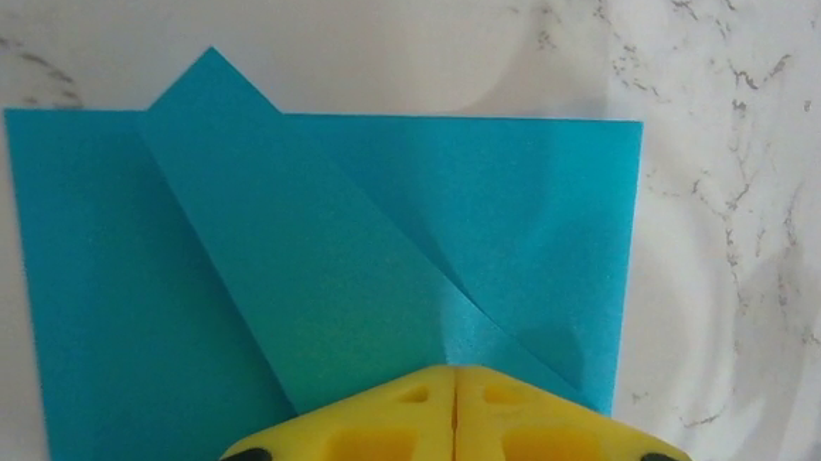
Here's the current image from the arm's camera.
do i go right to grab the teal paper sheet seen at (242, 263)? Write 1 for yes and 0 for no.
0

How far does the camera sit from the teal paper sheet seen at (242, 263)? Give it in m. Answer in a sentence.
The camera sees the teal paper sheet seen at (242, 263) at a depth of 0.064 m.

